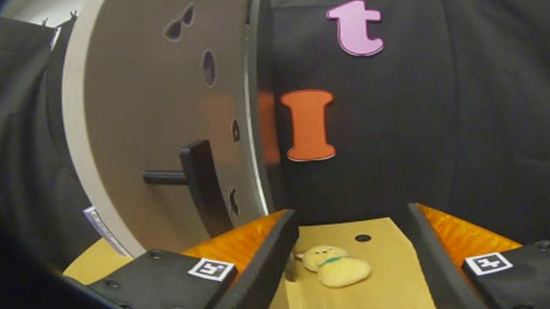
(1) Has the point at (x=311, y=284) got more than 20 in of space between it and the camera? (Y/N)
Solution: Y
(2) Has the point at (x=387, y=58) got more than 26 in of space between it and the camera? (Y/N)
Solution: Y
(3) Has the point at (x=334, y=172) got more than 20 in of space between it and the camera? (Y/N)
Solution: Y
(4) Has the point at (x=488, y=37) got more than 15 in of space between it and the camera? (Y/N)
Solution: Y
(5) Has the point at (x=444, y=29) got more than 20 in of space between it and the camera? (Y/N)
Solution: Y
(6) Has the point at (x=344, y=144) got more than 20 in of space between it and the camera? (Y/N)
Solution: Y
